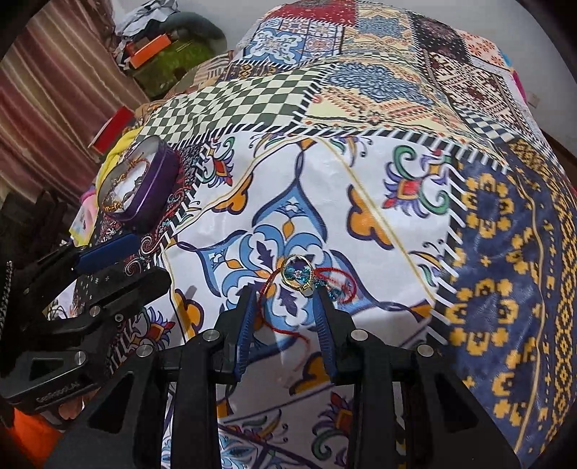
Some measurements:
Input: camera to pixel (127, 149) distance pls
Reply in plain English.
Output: Seen from the camera, pixel (127, 149) lies at a depth of 11.2 inches.
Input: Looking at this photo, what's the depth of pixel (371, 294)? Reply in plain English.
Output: The distance between the lens and pixel (371, 294) is 4.5 inches.
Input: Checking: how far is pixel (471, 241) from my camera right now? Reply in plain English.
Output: Pixel (471, 241) appears at a camera distance of 3.7 inches.
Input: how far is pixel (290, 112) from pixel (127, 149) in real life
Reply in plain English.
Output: The straight-line distance between pixel (127, 149) and pixel (290, 112) is 11.7 inches.
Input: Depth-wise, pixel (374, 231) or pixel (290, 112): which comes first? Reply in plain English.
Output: Checking pixel (374, 231) against pixel (290, 112), the one with less depth is pixel (374, 231).
